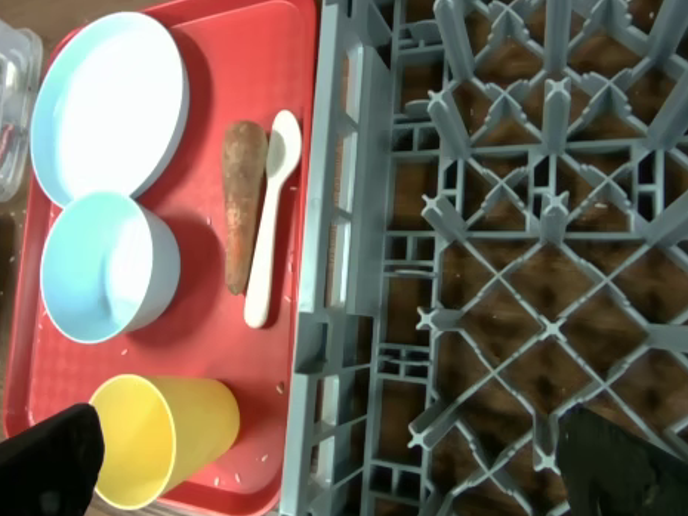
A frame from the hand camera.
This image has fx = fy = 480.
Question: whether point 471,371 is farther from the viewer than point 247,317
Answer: No.

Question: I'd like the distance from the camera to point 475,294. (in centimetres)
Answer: Around 29.1 cm.

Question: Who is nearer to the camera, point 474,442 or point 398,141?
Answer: Point 474,442.

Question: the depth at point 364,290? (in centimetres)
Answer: Around 28.5 cm.

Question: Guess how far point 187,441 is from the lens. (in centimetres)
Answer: Around 28.2 cm.

